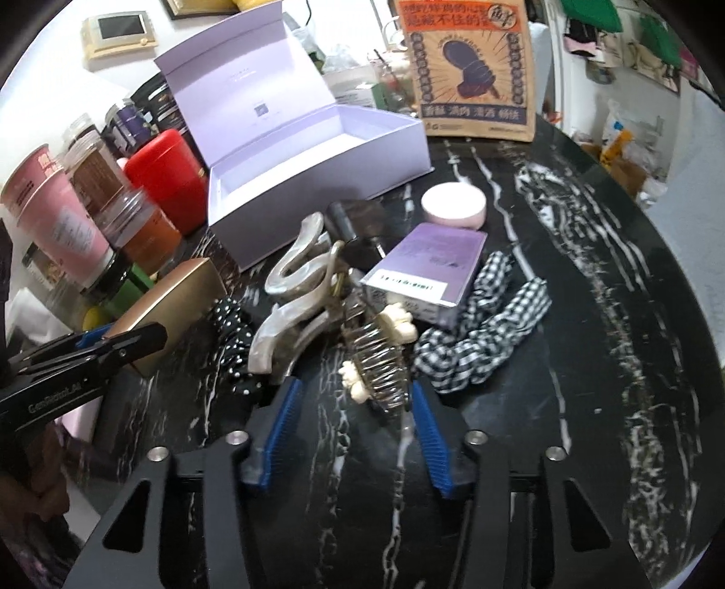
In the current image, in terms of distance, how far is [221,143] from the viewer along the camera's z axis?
328 mm

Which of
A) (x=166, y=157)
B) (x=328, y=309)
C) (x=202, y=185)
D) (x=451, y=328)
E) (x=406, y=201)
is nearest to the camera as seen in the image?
(x=451, y=328)

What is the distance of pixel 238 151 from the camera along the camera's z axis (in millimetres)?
340

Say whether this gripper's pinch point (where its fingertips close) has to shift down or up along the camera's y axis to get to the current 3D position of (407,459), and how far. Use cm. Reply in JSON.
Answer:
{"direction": "down", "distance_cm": 3.8}

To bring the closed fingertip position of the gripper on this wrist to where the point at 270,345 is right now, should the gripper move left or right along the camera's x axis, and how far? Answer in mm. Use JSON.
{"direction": "left", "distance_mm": 50}

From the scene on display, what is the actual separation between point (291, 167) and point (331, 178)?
177mm

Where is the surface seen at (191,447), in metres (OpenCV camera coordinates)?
(-0.118, 0.099, 0.156)

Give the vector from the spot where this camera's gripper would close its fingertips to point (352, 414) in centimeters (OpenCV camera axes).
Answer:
(-0.4, 2.1, 1.5)

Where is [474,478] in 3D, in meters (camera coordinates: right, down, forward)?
(0.032, 0.046, 0.061)

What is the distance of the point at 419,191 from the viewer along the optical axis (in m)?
0.244

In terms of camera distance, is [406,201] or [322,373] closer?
[322,373]

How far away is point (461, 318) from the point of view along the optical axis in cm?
13.0

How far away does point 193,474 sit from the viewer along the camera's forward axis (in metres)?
0.062

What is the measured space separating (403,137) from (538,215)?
0.458 ft

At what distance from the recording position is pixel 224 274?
255 millimetres

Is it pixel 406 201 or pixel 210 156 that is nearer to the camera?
pixel 406 201

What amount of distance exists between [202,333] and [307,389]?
122 millimetres

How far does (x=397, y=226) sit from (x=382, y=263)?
84 mm

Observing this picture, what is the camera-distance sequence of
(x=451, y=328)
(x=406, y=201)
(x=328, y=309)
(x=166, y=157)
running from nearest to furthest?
(x=451, y=328)
(x=328, y=309)
(x=406, y=201)
(x=166, y=157)

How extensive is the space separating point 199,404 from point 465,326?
18.7cm

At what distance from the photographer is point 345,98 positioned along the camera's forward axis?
37.2 centimetres

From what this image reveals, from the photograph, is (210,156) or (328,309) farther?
(210,156)

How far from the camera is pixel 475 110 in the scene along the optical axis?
0.837ft

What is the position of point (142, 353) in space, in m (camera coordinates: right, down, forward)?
(-0.130, 0.027, 0.131)

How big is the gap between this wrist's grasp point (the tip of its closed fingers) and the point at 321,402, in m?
0.037

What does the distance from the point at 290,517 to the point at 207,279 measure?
171 millimetres

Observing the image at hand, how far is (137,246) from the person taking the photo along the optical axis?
0.838 feet
